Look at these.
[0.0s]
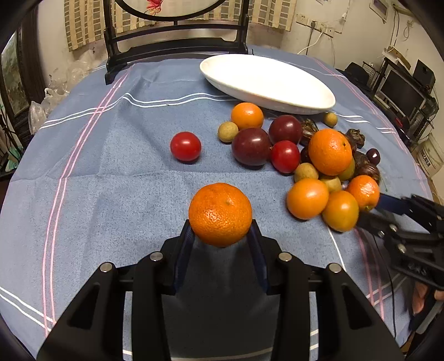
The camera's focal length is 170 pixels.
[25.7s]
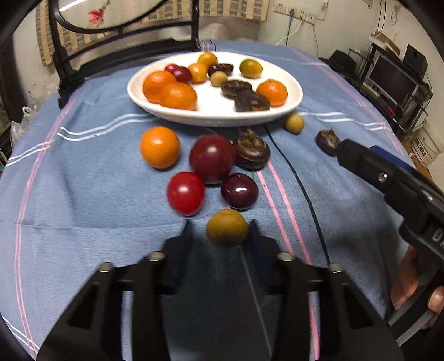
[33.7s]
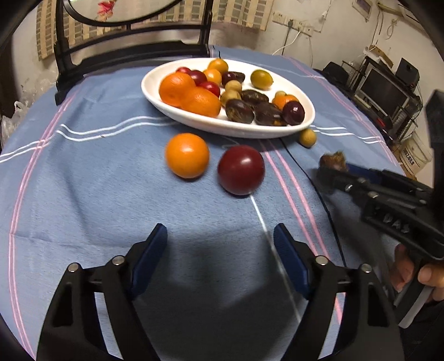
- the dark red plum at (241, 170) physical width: 1.5 in.
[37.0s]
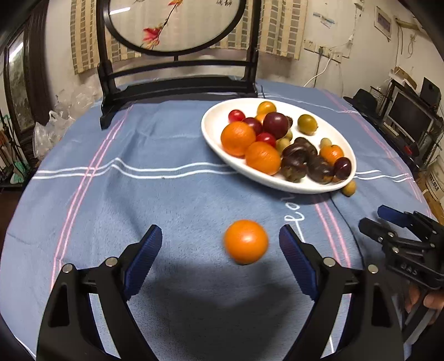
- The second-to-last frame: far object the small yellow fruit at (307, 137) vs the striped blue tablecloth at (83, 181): The small yellow fruit.
